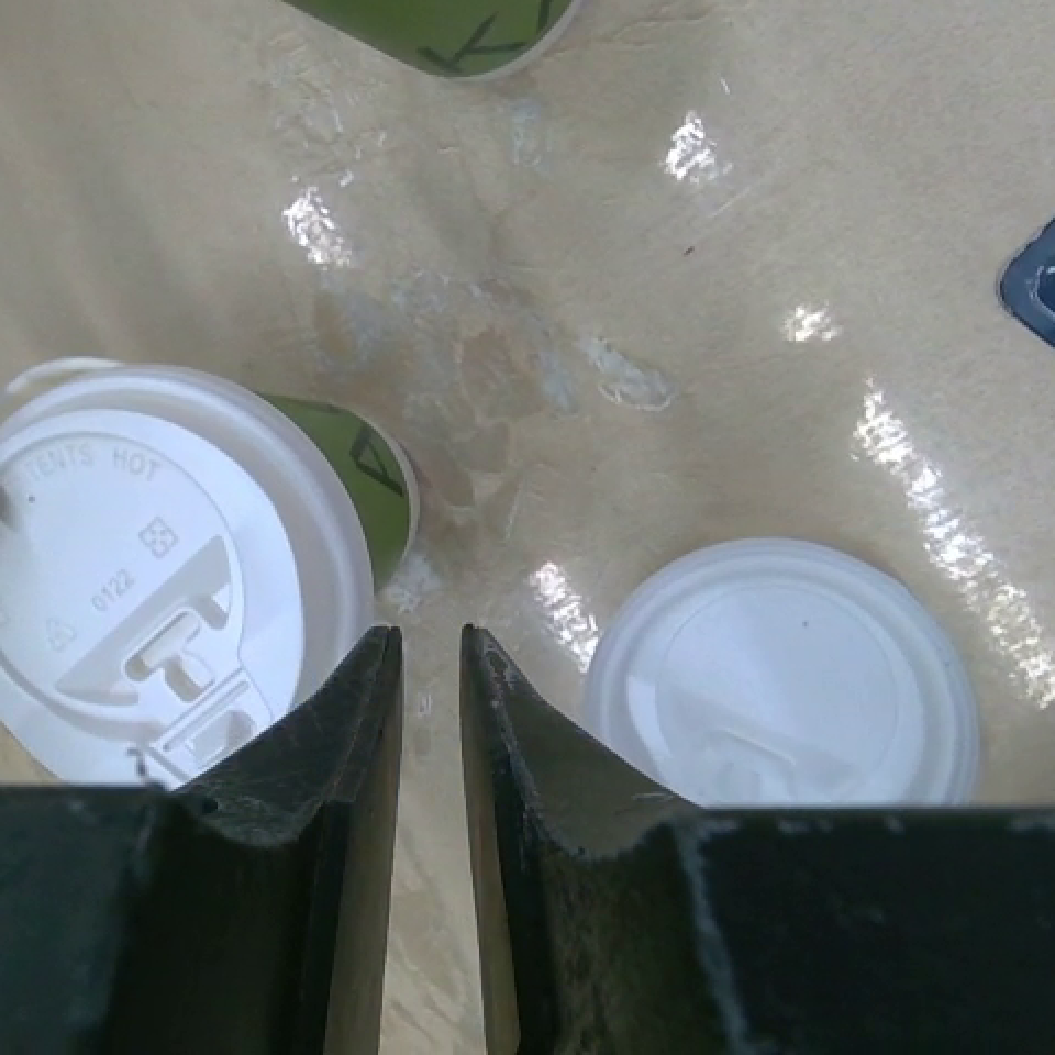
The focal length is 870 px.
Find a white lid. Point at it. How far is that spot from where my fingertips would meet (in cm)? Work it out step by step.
Where the fingertips would meet: at (426, 645), depth ≈ 14.9 cm
White lid: at (772, 671), depth ≈ 22.7 cm
Ahead = object depth - fingertip depth = 22.7 - 14.9 = 7.8 cm
Right of the fingertips ≈ 9.0 cm
Down from the fingertips ≈ 1.6 cm
Straight-line distance = √(ahead² + right² + down²) = √(7.8² + 9.0² + 1.6²) = 12.0 cm
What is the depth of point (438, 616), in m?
0.279
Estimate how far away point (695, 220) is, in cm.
23.1
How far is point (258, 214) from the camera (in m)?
0.280
